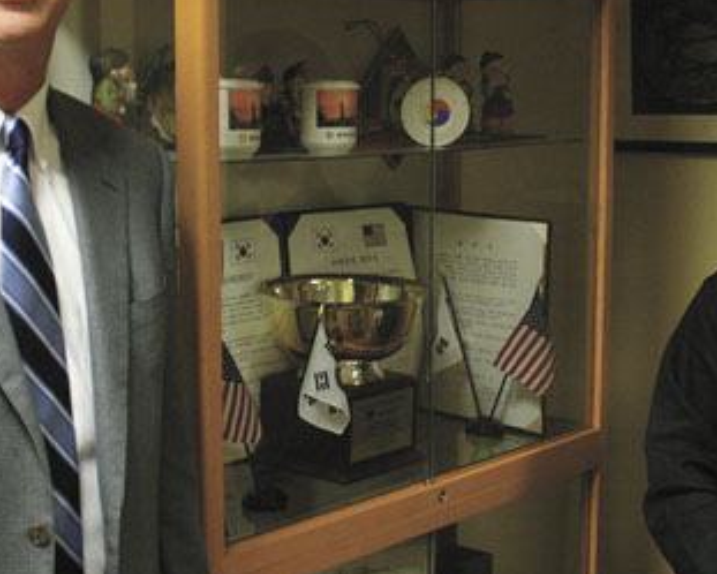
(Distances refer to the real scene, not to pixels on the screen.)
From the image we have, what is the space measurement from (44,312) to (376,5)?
86 centimetres

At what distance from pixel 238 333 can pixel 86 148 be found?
1.61 ft

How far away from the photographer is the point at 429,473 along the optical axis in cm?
227

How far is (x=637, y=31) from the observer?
290 cm

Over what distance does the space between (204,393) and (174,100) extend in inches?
14.4

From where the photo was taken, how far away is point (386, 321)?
88.8 inches

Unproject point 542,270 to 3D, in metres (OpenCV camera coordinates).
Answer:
(0.31, -0.03, 2.51)

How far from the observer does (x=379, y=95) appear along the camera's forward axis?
221cm

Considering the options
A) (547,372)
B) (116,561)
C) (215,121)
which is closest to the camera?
(116,561)

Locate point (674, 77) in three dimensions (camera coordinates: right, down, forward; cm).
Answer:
(61, -40, 287)

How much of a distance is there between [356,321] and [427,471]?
0.86ft

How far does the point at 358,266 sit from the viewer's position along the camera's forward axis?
7.46 feet

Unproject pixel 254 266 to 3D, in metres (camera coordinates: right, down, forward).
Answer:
(-0.14, -0.03, 2.07)

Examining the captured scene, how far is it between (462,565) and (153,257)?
3.39 feet

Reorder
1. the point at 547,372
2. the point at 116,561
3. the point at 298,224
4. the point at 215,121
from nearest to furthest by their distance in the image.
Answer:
the point at 116,561 < the point at 215,121 < the point at 298,224 < the point at 547,372

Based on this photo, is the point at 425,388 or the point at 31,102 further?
the point at 425,388

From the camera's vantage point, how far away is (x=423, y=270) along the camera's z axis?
234 cm

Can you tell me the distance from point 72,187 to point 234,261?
468 millimetres

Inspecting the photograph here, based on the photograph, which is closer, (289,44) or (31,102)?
(31,102)

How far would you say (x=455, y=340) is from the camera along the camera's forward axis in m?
2.42

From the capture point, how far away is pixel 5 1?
1.39m

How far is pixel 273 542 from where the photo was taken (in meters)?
1.95

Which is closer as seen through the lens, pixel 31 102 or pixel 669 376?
pixel 31 102
